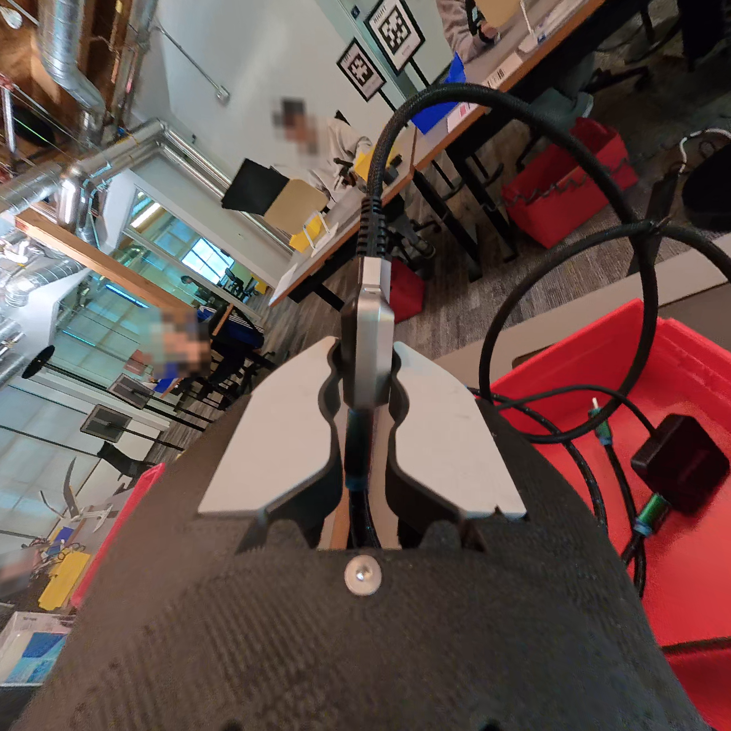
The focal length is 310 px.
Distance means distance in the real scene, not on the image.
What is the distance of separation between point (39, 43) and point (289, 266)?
8.247 ft

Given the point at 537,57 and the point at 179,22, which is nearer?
the point at 537,57

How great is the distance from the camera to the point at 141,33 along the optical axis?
3159 mm

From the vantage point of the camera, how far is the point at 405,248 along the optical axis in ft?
8.51

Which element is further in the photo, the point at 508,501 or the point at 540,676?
the point at 508,501

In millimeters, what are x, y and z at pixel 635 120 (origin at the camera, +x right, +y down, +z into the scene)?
(1339, -1216, 1520)

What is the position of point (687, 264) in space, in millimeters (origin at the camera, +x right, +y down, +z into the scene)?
(372, -117, 355)

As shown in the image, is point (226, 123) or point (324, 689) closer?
point (324, 689)

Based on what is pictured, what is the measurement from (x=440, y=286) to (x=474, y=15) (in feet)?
4.03

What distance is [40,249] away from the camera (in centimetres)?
397.1

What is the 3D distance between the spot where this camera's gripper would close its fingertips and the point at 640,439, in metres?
0.32

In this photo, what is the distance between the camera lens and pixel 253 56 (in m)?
3.36

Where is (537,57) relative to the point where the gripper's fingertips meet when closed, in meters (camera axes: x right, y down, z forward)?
(0.547, -0.968, 0.829)

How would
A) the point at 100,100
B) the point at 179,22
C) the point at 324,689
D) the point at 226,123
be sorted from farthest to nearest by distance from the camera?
the point at 226,123 > the point at 179,22 > the point at 100,100 > the point at 324,689

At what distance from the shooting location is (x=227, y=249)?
4.64m

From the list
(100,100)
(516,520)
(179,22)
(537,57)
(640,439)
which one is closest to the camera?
(516,520)

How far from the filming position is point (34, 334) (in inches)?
191.36

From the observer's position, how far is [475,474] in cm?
7.1

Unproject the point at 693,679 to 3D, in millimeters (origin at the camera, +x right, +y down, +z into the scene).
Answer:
(227, 218, 213)

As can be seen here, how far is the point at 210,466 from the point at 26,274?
5801 mm

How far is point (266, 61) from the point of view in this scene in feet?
11.06

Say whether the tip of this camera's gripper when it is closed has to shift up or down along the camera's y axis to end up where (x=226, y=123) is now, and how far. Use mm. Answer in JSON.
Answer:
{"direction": "up", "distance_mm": 3058}

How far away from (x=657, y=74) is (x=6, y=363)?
819.3cm

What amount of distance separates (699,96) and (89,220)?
5611mm

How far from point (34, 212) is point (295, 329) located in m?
2.94

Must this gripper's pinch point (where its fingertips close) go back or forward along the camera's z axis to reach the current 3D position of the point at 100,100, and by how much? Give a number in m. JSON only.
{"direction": "forward", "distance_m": 2.795}

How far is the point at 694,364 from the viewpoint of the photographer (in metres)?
0.25
